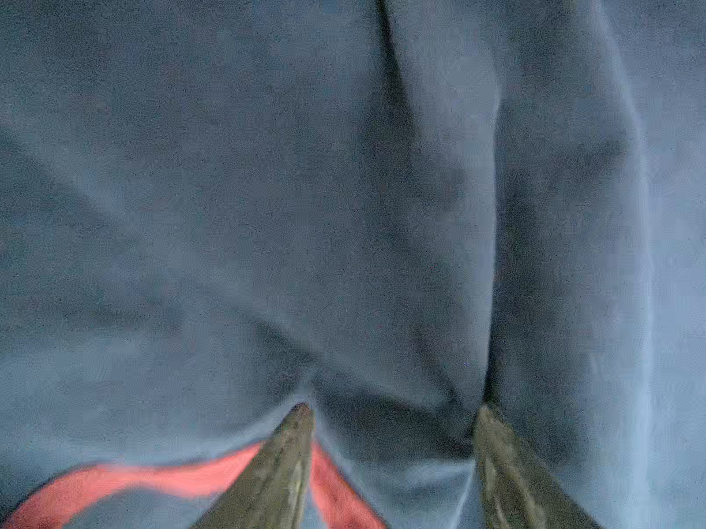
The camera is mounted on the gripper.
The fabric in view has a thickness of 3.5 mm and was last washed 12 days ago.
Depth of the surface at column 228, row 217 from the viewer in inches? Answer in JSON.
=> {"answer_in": 3.7}
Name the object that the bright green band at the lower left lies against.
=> The band at the lower left is red or coral rather than green, and it lies against the blue-grey fabric.
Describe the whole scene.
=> Dark blue-grey fabric with soft folds fills the view. A red or coral band shows at the lower left, and two dark gripper fingertips reach in from the bottom edge.
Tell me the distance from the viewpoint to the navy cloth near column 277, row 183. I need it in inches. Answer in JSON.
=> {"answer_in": 3.6}
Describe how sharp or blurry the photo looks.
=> The photo looks soft and somewhat blurry, with little fine detail.
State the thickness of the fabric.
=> The fabric is 3.5 mm thick.
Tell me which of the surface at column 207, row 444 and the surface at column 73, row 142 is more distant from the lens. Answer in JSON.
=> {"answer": "surface at column 207, row 444"}
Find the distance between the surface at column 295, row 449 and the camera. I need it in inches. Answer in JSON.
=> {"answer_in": 3.3}
